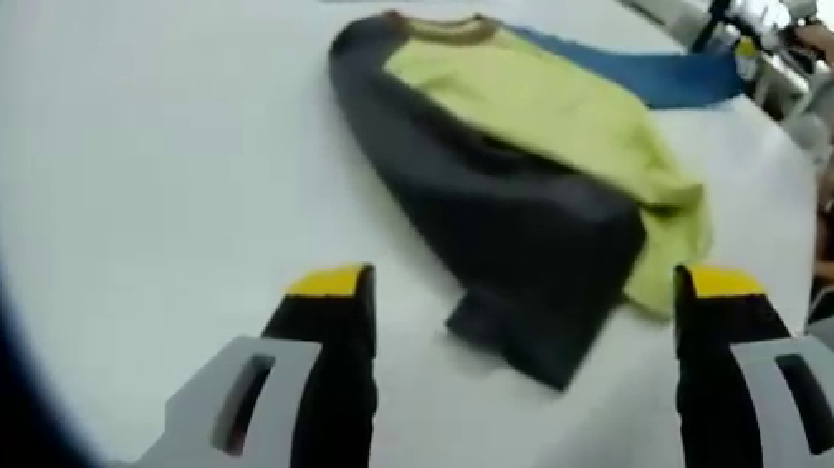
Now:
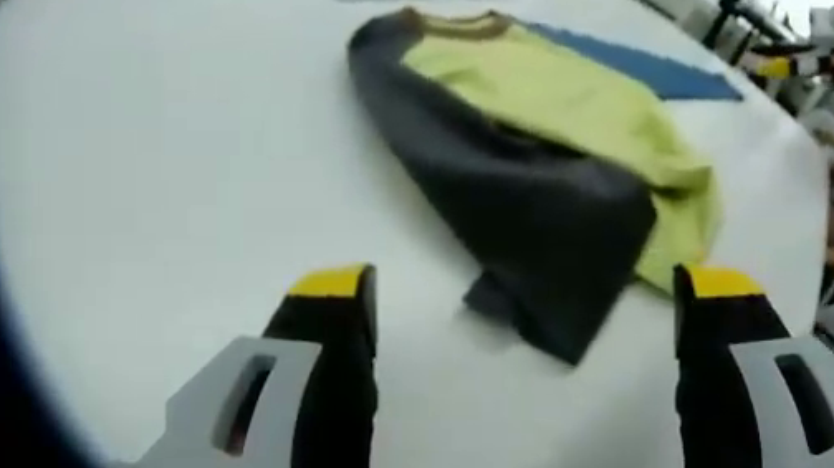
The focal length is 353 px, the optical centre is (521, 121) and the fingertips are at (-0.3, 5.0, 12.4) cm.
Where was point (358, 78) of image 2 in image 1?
[340, 84]
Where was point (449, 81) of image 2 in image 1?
[431, 89]
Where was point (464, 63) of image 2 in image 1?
[447, 69]
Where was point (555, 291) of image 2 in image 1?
[542, 315]
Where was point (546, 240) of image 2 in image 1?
[533, 262]
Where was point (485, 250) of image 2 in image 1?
[469, 272]
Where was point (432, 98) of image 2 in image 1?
[415, 107]
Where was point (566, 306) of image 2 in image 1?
[553, 329]
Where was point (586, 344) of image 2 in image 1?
[574, 368]
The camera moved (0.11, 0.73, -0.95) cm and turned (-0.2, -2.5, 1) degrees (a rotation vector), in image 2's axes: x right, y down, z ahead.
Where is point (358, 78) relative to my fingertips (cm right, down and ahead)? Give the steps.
Match in image 1: (340, 84)
Lens distortion: too large to triangulate
Depth by eye ≈ 23.2 cm
Right of the camera ≈ -11.7 cm
Down from the camera ≈ -3.1 cm
From the fingertips = (right, down, depth) - fingertips = (-11.7, -3.1, 23.2) - (-0.3, 5.0, 12.4) = (-11.4, -8.1, 10.8) cm
Would closing now pinch that exact spot? no
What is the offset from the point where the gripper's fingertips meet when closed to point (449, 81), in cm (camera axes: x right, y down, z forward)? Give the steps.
Match in image 1: (431, 89)
Lens distortion: small
Without the rotation = (431, 89) rotated by (0.2, 2.5, -1) degrees = (447, 90)
Parallax in y = 90 - 81 = 9 px, too small to triangulate
Depth by eye ≈ 28.5 cm
Right of the camera ≈ -6.0 cm
Down from the camera ≈ -3.3 cm
From the fingertips = (right, down, depth) - fingertips = (-6.0, -3.3, 28.5) - (-0.3, 5.0, 12.4) = (-5.7, -8.3, 16.1) cm
Would closing now pinch that exact spot? no
